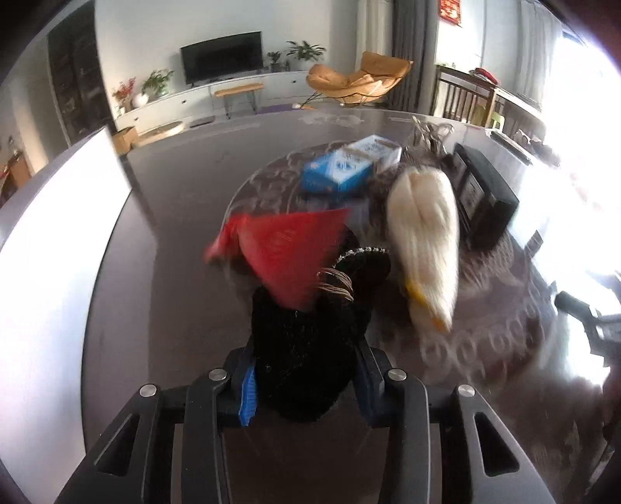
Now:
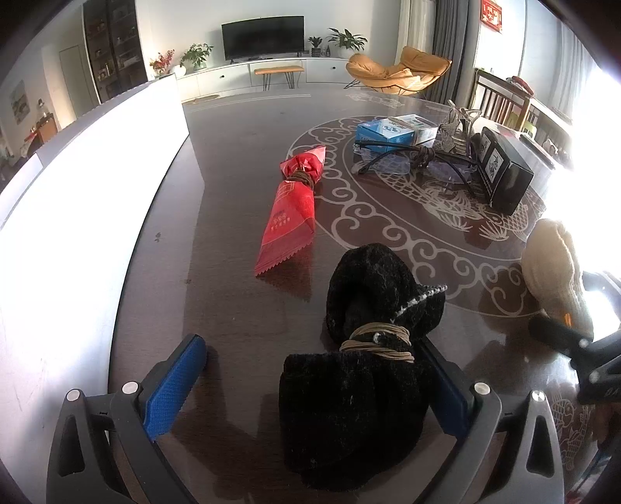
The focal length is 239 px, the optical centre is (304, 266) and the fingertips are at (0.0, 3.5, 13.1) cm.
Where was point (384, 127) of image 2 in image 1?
[335, 165]
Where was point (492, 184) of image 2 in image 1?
[471, 221]
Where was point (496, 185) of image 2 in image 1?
[475, 224]
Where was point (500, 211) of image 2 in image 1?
[479, 249]
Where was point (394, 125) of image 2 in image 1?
[349, 159]
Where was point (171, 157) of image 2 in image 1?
[113, 220]
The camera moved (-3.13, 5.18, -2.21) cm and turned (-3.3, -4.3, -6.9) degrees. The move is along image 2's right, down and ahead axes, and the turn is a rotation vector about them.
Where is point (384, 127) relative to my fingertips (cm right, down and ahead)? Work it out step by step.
In image 1: (335, 165)
Lens distortion: too large to triangulate
Depth by eye ≈ 21.4 cm
Right of the camera ≈ 8.5 cm
Down from the camera ≈ -14.9 cm
Offset = (right, down, depth) − fingertips = (8.5, -14.9, 21.4) − (0.0, 3.5, 13.1) = (8.5, -18.4, 8.3) cm
Between the fingers? no
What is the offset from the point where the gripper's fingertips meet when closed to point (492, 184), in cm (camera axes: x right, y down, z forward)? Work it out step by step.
In image 1: (471, 221)
Lens distortion: too large to triangulate
Depth by eye ≈ 17.5 cm
Right of the camera ≈ 19.1 cm
Down from the camera ≈ -8.3 cm
Offset = (right, down, depth) − fingertips = (19.1, -8.3, 17.5) − (0.0, 3.5, 13.1) = (19.1, -11.8, 4.4) cm
Between the fingers? no
